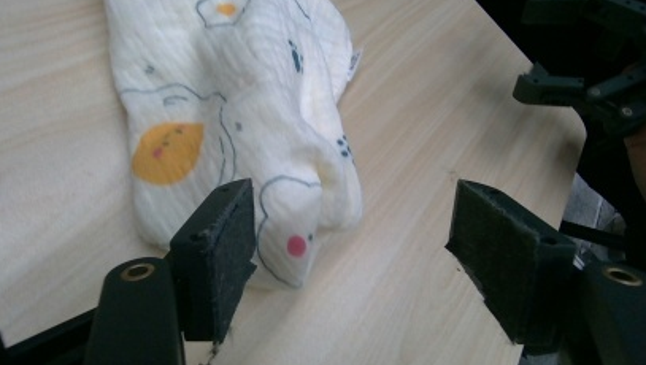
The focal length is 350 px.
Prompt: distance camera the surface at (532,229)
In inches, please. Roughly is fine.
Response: About 3 inches.

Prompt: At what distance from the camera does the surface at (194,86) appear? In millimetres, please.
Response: About 164 millimetres.

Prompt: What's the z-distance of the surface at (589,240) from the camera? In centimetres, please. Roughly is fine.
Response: About 119 centimetres.

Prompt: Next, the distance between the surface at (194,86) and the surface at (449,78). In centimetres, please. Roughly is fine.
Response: About 23 centimetres.

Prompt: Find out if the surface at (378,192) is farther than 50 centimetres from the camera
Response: No.

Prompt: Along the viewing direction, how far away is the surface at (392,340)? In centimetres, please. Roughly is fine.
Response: About 18 centimetres.

